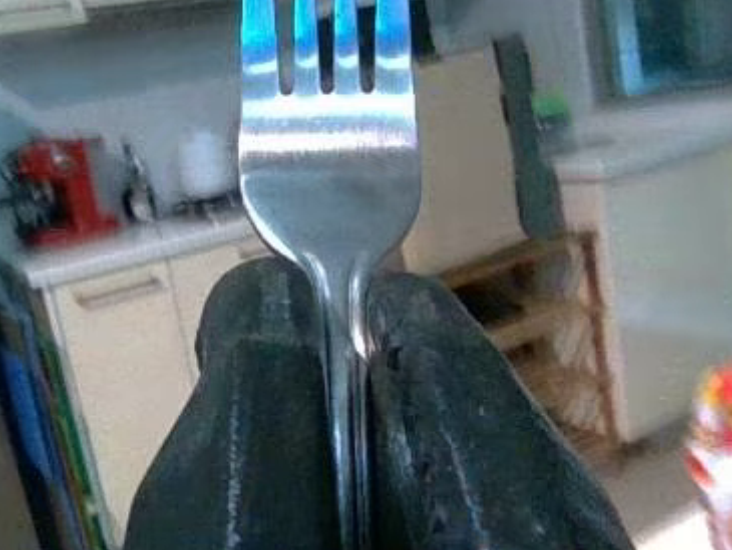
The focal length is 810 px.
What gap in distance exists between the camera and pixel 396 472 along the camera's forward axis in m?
0.067

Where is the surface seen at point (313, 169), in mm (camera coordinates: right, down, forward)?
(-7, -14, 110)

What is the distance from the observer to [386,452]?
0.227ft

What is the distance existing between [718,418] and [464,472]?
34.8cm

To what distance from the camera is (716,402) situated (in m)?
0.375

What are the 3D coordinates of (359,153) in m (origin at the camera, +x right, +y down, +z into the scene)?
(-0.001, -0.017, 0.111)

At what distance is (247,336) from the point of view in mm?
82

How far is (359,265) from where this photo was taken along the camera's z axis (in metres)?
0.097

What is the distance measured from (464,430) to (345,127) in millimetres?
59

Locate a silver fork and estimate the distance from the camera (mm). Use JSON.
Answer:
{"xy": [329, 143], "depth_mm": 112}

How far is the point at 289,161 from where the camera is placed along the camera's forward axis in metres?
0.111

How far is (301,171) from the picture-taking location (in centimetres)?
11.0

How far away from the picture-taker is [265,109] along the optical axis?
4.54 inches

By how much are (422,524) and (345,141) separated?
63 millimetres
